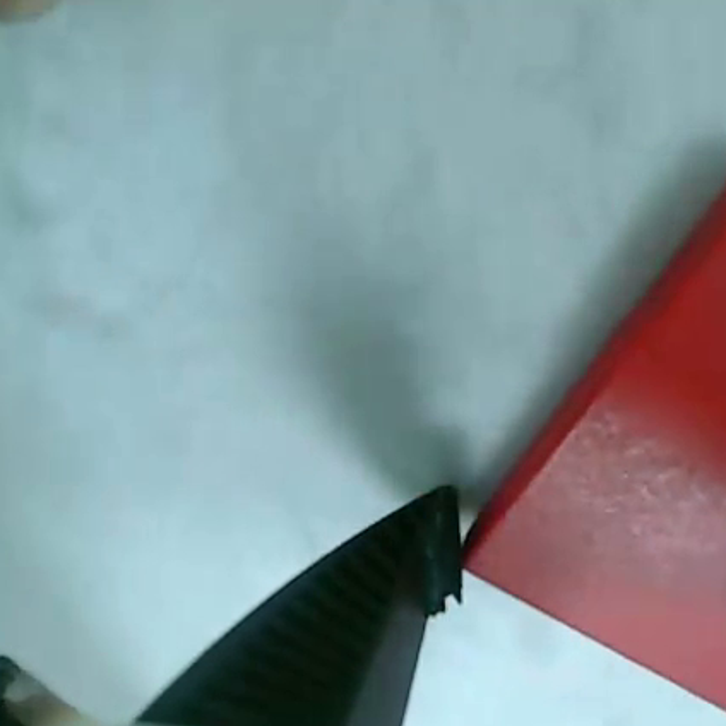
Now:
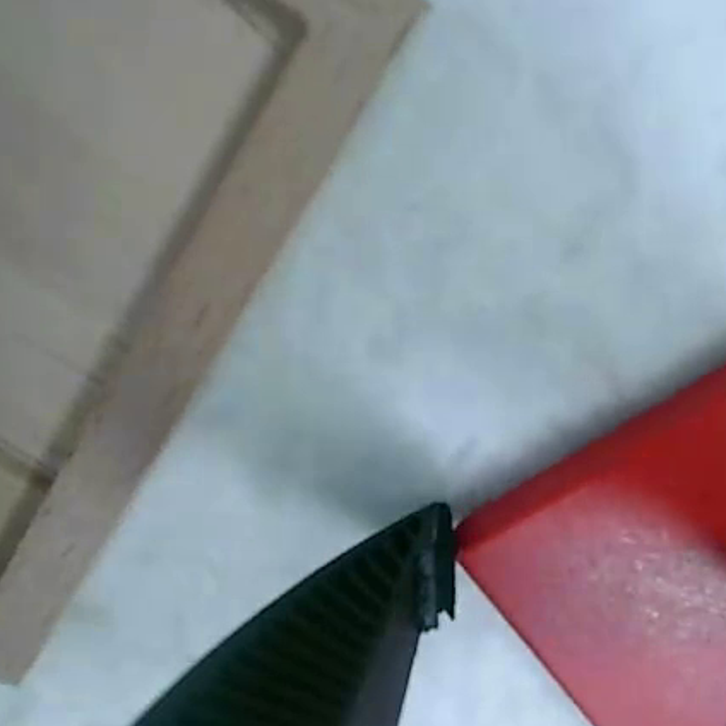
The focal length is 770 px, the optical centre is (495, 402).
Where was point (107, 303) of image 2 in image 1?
out of view
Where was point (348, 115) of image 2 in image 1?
out of view
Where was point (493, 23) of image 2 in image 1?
out of view
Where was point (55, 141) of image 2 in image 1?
out of view
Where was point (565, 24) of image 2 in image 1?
out of view
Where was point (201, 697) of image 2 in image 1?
on the gripper
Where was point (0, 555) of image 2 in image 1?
out of view
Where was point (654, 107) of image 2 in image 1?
out of view
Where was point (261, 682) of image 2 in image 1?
on the gripper
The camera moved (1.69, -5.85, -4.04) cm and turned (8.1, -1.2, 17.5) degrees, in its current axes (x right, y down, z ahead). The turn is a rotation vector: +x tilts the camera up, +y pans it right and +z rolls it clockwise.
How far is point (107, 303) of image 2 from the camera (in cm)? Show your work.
Match in image 1: out of view, so can't triangulate
Estimated depth ≈ 10.8 cm
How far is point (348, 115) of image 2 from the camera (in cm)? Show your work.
Match in image 1: out of view, so can't triangulate
Estimated depth ≈ 9.4 cm
